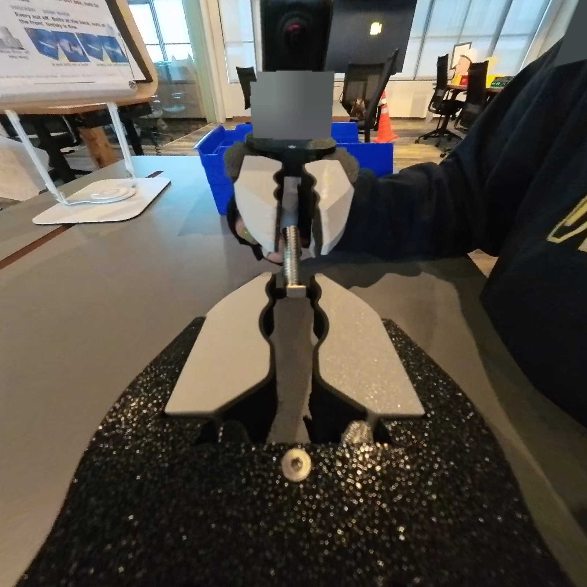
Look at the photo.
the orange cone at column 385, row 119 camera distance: 3603 mm
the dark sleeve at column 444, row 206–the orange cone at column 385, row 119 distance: 4278 mm
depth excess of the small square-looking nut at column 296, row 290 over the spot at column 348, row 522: 79 mm
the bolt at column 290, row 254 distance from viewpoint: 125 mm
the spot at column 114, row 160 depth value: 3105 mm
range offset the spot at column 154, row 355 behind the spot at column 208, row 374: 135 mm
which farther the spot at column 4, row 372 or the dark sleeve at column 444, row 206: the dark sleeve at column 444, row 206
